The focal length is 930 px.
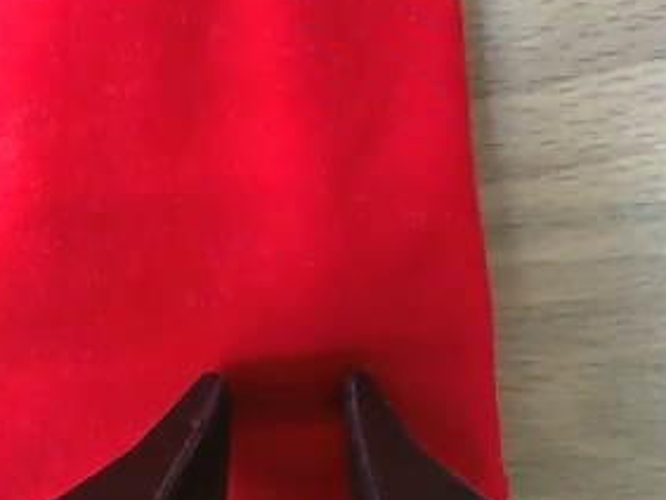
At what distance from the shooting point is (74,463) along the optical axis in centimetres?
16.4

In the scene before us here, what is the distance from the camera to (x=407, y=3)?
129 millimetres

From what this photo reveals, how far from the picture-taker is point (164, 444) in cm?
11.1

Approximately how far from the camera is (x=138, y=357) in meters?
0.154

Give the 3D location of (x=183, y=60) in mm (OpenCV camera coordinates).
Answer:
(-22, -28, 136)

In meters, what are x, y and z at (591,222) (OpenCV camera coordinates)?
(0.038, -0.004, 0.136)

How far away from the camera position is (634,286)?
0.450ft

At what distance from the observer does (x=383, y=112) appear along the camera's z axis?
0.433 feet

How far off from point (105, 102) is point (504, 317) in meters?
0.069

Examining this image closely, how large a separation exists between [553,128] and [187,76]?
54 mm

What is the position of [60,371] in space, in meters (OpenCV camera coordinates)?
(-0.047, 0.021, 0.159)

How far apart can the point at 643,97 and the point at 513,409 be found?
2.05 inches

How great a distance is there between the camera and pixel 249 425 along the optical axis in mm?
152

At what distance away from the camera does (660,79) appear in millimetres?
128

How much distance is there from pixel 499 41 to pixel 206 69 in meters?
0.042

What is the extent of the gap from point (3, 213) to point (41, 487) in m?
0.052

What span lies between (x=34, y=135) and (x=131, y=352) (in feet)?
0.126

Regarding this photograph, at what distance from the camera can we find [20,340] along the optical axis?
0.158m
